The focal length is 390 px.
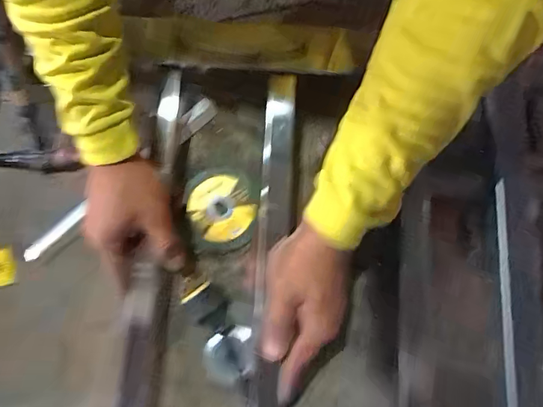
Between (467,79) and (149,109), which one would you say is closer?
(467,79)

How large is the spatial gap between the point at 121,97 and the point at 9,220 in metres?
0.208

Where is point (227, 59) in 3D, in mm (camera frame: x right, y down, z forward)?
(-61, -204, 529)

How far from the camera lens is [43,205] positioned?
41.1 centimetres

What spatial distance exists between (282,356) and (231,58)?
379 millimetres

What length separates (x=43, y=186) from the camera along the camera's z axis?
1.342ft

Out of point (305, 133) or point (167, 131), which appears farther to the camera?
point (305, 133)

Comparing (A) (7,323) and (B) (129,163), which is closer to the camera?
(B) (129,163)

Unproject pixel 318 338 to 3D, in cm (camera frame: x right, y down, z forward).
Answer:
(3.7, 11.2, 35.8)

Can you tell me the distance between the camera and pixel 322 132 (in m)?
0.427

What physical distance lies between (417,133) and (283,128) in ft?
0.420

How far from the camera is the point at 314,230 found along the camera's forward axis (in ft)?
1.135

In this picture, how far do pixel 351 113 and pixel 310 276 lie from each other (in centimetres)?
14.0

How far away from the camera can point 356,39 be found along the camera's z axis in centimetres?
53.5

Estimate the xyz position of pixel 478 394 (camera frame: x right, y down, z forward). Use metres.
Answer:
(0.164, 0.151, 0.365)

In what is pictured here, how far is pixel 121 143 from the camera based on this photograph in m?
0.323

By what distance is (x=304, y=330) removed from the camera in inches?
14.08

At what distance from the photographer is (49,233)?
395 millimetres

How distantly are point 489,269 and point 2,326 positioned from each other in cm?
47.7

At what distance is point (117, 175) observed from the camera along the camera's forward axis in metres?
0.340

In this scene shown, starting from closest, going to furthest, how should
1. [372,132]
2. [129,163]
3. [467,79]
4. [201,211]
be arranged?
[467,79] → [372,132] → [129,163] → [201,211]

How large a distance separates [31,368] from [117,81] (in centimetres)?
32.9

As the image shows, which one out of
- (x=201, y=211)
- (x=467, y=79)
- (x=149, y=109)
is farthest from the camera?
(x=201, y=211)
